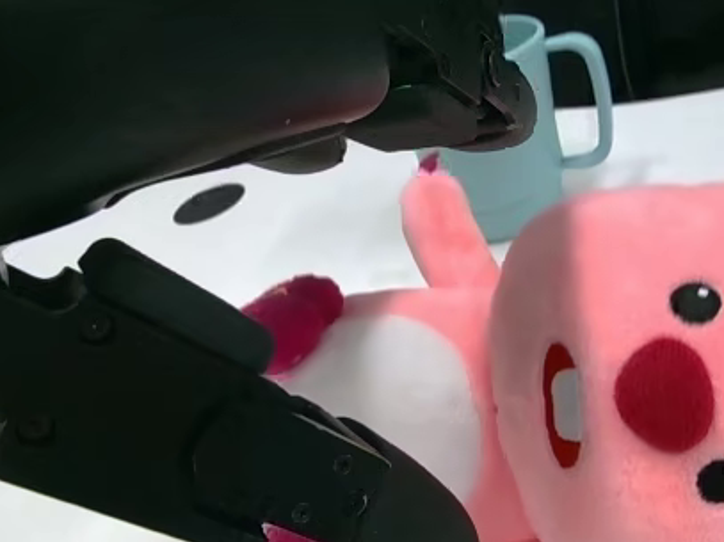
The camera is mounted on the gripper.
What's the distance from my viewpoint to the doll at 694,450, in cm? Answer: It's roughly 14.4 centimetres from the lens.
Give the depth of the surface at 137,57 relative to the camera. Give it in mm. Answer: 64 millimetres or so.
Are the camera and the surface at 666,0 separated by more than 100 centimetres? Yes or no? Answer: no
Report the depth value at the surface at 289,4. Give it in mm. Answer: 76 millimetres, roughly.
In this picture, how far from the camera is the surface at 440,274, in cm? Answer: Around 21.5 centimetres.
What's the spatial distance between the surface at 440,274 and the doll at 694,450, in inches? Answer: I'd say 3.7 inches.
